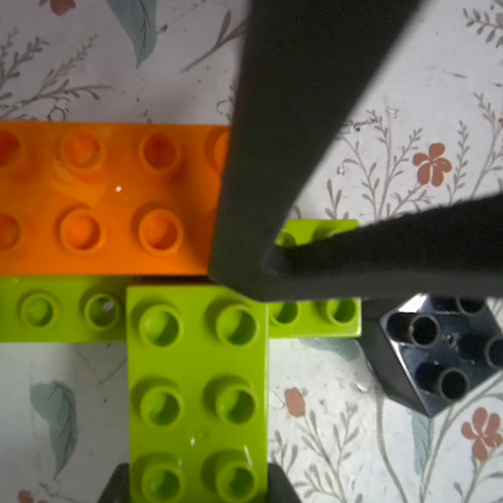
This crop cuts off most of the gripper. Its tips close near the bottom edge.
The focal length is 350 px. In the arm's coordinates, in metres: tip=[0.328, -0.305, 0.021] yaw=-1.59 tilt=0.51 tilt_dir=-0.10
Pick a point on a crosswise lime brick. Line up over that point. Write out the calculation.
Crosswise lime brick: at (197, 397)
Where the gripper would land: (204, 481)
Gap right in the picture ~ -0.002 m
Gap up in the picture ~ 0.026 m
Picture right, in the arm's axes = (cos(yaw), sin(yaw)) = (cos(-1.59), sin(-1.59)) = (-0.019, -1.000)
Picture up, in the arm's axes = (-sin(yaw), cos(yaw)) = (1.000, -0.019)
Move = gap right * picture right + gap up * picture up = -0.002 * (-0.019, -1.000) + 0.026 * (1.000, -0.019) = (0.026, 0.002) m
Goal = tip + move = (0.328, -0.305) + (0.026, 0.002) = (0.354, -0.303) m
Distance to move = sqrt(0.026**2 + 0.002**2) = 0.026 m
Already lined up (within 0.02 m)? 0.026 >= 0.02, so no
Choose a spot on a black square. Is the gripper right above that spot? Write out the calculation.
Black square: at (443, 346)
Where the gripper would land: (204, 481)
Gap right in the picture ~ 0.067 m
Gap up in the picture ~ 0.034 m
Picture right, in the arm's axes = (cos(yaw), sin(yaw)) = (cos(-1.59), sin(-1.59)) = (-0.019, -1.000)
Picture up, in the arm's axes = (-sin(yaw), cos(yaw)) = (1.000, -0.019)
Move = gap right * picture right + gap up * picture up = 0.067 * (-0.019, -1.000) + 0.034 * (1.000, -0.019) = (0.033, -0.068) m
Goal = tip + move = (0.328, -0.305) + (0.033, -0.068) = (0.361, -0.373) m
Distance to move = sqrt(0.033**2 + (-0.068)**2) = 0.076 m
Lined up (within 0.02 m)? 0.076 >= 0.02, so no
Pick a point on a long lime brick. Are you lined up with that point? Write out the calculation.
Long lime brick: at (9, 310)
Where the gripper would land: (204, 481)
Gap right in the picture ~ -0.048 m
Gap up in the picture ~ 0.044 m
Picture right, in the arm's axes = (cos(yaw), sin(yaw)) = (cos(-1.59), sin(-1.59)) = (-0.019, -1.000)
Picture up, in the arm's axes = (-sin(yaw), cos(yaw)) = (1.000, -0.019)
Move = gap right * picture right + gap up * picture up = -0.048 * (-0.019, -1.000) + 0.044 * (1.000, -0.019) = (0.045, 0.047) m
Goal = tip + move = (0.328, -0.305) + (0.045, 0.047) = (0.373, -0.258) m
Distance to move = sqrt(0.045**2 + 0.047**2) = 0.065 m
Lined up (within 0.02 m)? 0.065 >= 0.02, so no
